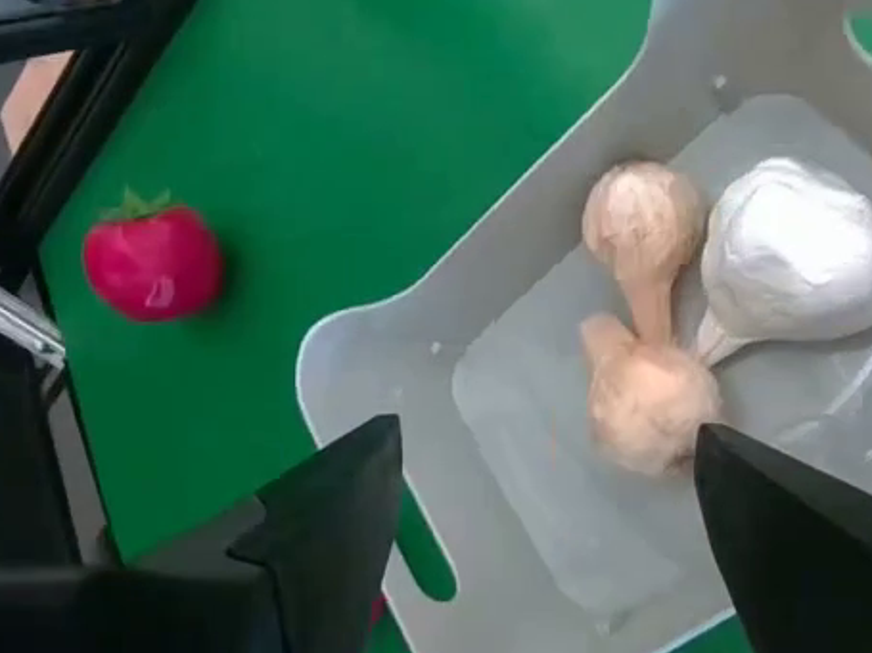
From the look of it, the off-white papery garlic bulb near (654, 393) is 191 millimetres from the camera.
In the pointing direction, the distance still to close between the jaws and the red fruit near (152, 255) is 220 millimetres.
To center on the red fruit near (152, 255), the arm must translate left.
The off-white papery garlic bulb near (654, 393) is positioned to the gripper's right.
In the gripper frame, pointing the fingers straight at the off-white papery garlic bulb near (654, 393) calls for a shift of 38 millimetres right and 27 millimetres down.
